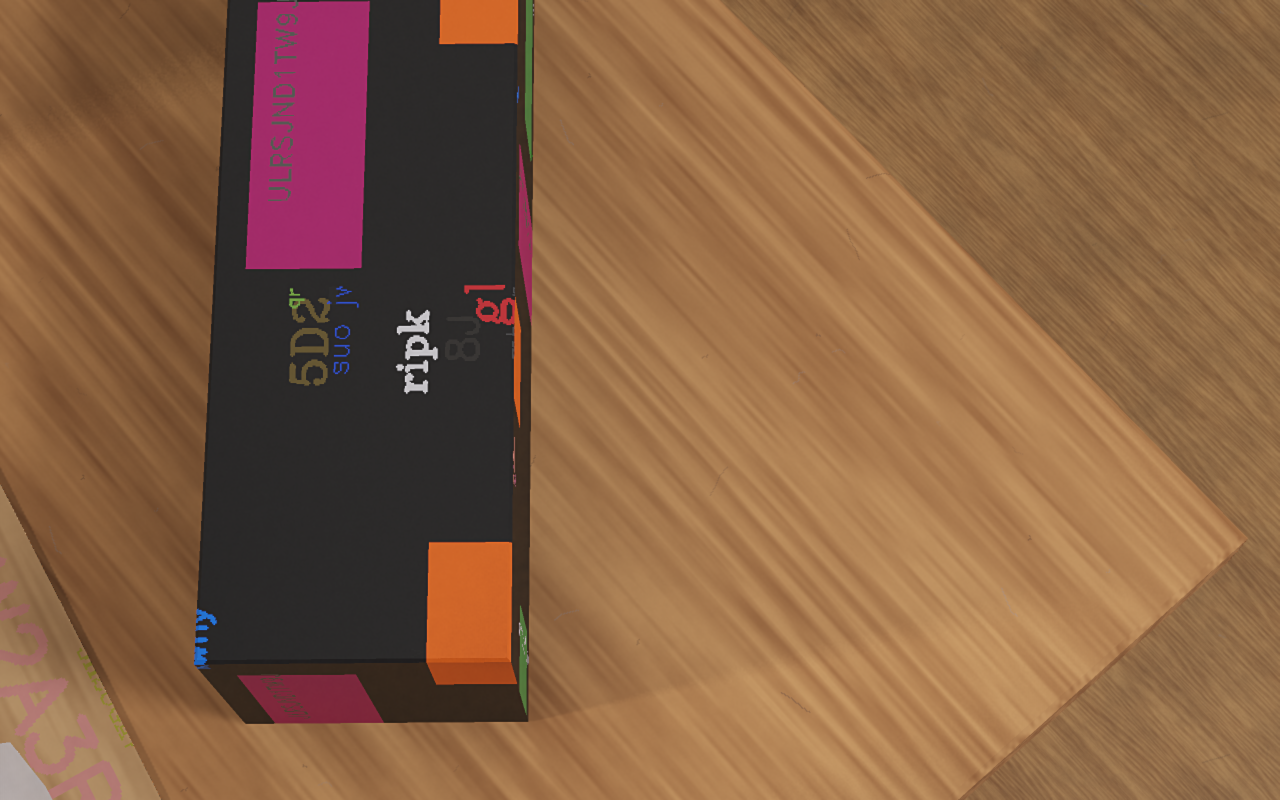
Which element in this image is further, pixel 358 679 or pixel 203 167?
pixel 203 167

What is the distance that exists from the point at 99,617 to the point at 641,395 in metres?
0.147

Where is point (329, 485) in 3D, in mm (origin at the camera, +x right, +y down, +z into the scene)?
(-70, 19, 562)

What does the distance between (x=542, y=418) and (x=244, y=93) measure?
0.114 m

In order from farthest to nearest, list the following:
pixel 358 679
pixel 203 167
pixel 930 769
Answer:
pixel 203 167 > pixel 930 769 > pixel 358 679

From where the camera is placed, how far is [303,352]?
0.572 m

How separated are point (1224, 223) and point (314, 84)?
1119mm

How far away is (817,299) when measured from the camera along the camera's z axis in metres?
0.651

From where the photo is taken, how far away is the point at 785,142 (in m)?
0.665

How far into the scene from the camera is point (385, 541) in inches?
21.96

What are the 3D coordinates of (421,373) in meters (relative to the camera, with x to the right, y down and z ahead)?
(-0.050, -0.006, 0.570)

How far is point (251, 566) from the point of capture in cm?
55.6

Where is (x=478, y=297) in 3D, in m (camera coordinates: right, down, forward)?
(-0.037, -0.024, 0.576)

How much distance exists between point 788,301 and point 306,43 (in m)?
0.143

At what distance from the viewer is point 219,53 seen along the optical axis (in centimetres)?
67.5

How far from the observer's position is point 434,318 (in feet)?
1.883

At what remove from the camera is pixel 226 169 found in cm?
58.6

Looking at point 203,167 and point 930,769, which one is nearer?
point 930,769

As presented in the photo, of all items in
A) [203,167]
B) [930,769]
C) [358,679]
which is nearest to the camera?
[358,679]

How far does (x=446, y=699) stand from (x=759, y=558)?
91mm

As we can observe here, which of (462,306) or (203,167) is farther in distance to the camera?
(203,167)

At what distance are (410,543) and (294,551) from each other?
1.02 inches

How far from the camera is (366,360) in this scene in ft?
1.874
